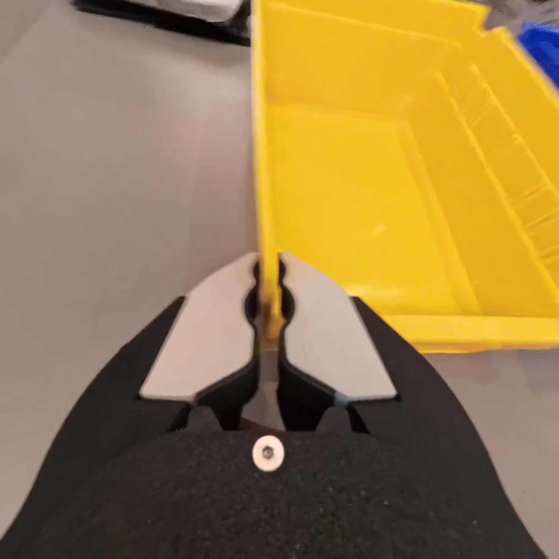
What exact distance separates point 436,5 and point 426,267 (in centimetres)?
23.3

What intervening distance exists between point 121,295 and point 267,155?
18.3 cm

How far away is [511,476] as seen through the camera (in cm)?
17.4

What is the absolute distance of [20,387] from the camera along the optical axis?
0.14 m

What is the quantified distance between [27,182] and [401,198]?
32.5cm

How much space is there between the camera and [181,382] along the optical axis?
66mm

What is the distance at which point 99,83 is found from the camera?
25.1cm

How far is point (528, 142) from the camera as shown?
0.19 m

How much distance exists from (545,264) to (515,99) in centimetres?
13.1

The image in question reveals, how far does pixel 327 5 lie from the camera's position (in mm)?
226

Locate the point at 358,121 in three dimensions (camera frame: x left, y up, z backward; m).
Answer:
(-0.090, 0.184, -0.297)

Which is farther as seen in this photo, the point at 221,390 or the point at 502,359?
the point at 502,359

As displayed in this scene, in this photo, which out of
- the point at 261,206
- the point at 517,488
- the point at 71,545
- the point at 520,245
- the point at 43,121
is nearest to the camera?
the point at 71,545

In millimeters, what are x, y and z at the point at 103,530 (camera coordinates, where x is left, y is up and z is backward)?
(27, -39, -40)

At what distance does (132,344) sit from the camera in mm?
75

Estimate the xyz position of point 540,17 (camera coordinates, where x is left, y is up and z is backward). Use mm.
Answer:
(-319, 321, -318)

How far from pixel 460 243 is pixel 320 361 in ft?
0.76

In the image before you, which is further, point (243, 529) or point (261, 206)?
point (261, 206)

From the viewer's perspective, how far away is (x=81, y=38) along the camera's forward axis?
0.28m

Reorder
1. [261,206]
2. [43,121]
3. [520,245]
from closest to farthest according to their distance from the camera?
[261,206] < [520,245] < [43,121]

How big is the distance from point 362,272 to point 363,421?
17.0cm

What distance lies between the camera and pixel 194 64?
29.1cm
